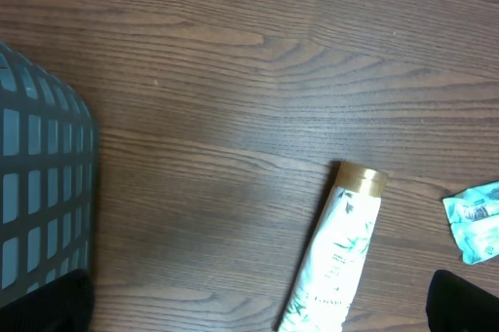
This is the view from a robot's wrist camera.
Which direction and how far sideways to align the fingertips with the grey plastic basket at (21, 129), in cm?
left: 13.2 centimetres

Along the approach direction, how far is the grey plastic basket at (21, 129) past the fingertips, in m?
0.101 metres

